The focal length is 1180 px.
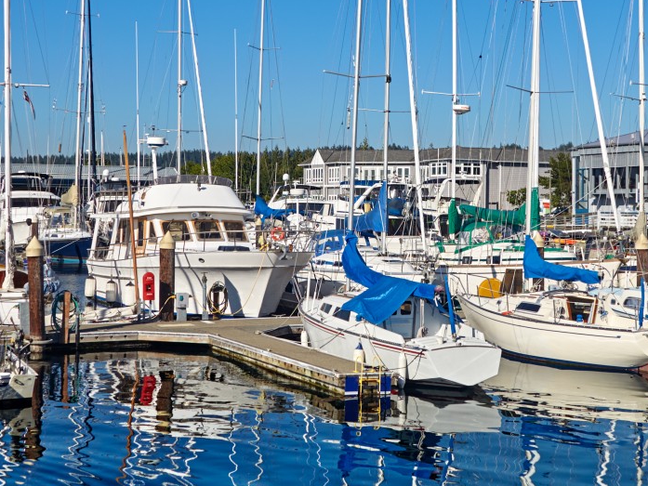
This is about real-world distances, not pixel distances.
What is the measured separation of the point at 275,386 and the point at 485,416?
6.57 m

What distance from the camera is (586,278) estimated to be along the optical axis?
35.5 metres

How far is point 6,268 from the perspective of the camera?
1572 inches

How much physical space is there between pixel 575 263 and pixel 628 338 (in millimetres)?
9525

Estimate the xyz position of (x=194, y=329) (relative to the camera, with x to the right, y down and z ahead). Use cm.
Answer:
(-406, 272, 3803)

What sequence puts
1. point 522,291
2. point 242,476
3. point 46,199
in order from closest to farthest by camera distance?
point 242,476 → point 522,291 → point 46,199

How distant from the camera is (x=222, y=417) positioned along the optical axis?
27.7 meters

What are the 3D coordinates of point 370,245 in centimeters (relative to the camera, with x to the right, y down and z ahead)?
(190, 10, 4743)

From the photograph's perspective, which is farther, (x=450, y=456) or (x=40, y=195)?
(x=40, y=195)

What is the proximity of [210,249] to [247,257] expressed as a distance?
1.35 meters

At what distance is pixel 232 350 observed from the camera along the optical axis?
35.7 m

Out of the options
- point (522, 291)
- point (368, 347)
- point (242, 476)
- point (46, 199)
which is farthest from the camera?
point (46, 199)

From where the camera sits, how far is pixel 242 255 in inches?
1654

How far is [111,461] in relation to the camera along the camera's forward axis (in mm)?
22882

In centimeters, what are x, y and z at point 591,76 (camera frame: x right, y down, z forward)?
(1002, -621, 4351)

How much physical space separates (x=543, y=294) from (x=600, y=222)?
80.9 ft

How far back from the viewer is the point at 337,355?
3331cm

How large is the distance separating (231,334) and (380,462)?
14922mm

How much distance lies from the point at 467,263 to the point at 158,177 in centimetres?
3451

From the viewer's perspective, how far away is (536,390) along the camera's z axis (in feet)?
104

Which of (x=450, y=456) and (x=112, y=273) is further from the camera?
(x=112, y=273)

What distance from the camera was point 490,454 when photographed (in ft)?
78.3

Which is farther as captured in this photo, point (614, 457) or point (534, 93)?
point (534, 93)
